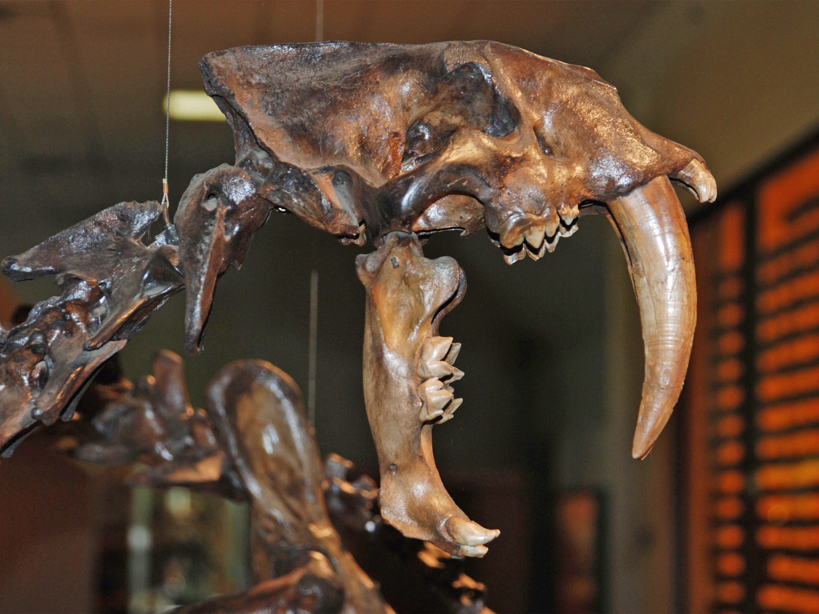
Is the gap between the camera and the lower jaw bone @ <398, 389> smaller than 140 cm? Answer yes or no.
yes
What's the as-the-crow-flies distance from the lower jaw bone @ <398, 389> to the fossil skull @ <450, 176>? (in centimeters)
12.6 cm or so.
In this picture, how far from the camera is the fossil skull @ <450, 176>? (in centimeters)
Somewhere near 78.9 cm.
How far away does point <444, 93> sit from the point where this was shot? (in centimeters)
I'd say 85.1 cm.
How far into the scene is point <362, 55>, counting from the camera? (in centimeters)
Looks like 87.3 cm.
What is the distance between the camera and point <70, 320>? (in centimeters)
Maybe 88.9 cm.
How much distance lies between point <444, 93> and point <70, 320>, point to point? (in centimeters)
Roughly 28.3 cm in a straight line.
